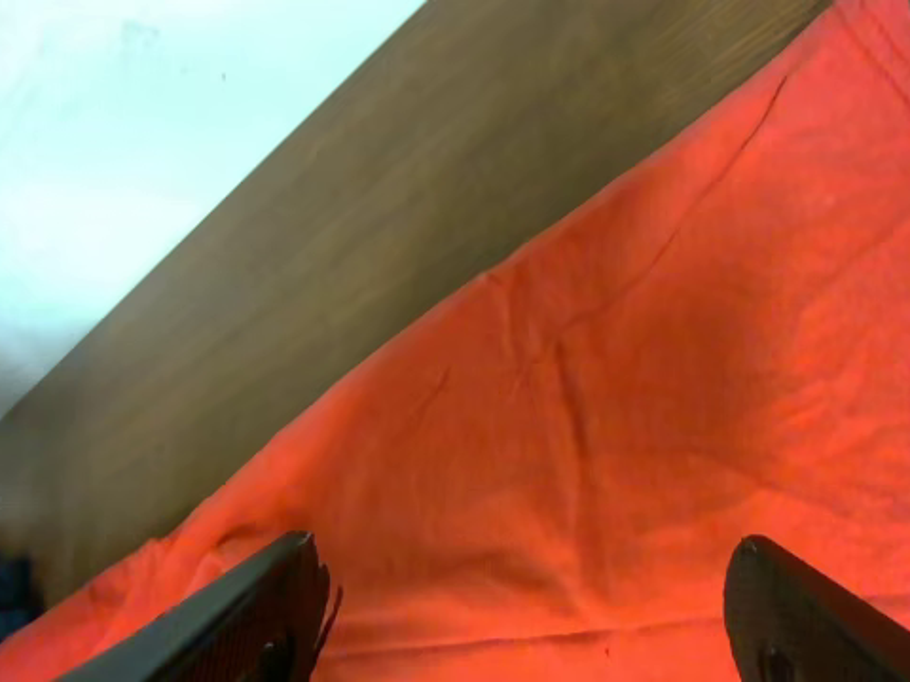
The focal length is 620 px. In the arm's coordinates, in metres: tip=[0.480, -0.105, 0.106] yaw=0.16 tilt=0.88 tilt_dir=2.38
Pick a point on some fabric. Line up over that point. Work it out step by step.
Fabric: at (800, 351)
Spot straight below the gripper: (749, 528)
Error right in the picture: about 0.018 m
Error up in the picture: about 0.052 m
Picture right, in the arm's axes = (cos(yaw), sin(yaw)) = (cos(0.16), sin(0.16)) = (0.987, 0.159)
Picture up, in the arm's axes = (-sin(yaw), cos(yaw)) = (-0.159, 0.987)
Move = error right * picture right + error up * picture up = 0.018 * (0.987, 0.159) + 0.052 * (-0.159, 0.987) = (0.009, 0.054) m
Target = tip + move = (0.480, -0.105) + (0.009, 0.054) = (0.489, -0.051) m
Distance to move = sqrt(0.009^2 + 0.054^2) = 0.055 m
Lined up to begin with (within 0.02 m)? 0.055 >= 0.02, so no
